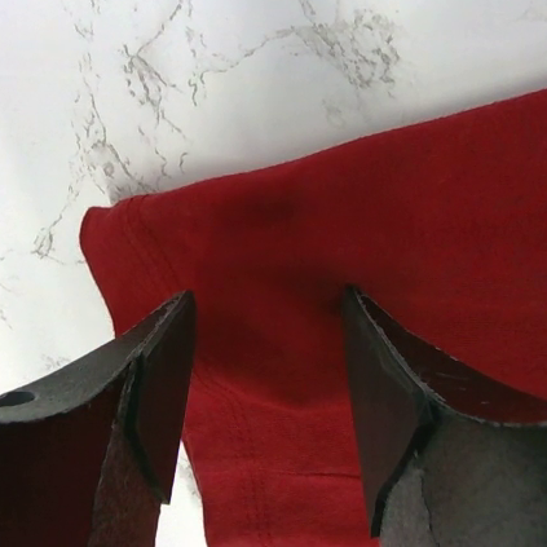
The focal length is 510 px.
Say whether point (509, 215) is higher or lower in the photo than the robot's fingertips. Higher.
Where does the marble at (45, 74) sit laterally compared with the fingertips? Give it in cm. Left 7.3cm.
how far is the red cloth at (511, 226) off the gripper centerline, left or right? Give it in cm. Right 6.4cm.
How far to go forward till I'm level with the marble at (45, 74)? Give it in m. 0.067m.
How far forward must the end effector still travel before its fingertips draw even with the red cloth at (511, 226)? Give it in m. 0.005m.
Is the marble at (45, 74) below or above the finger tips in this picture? Above.
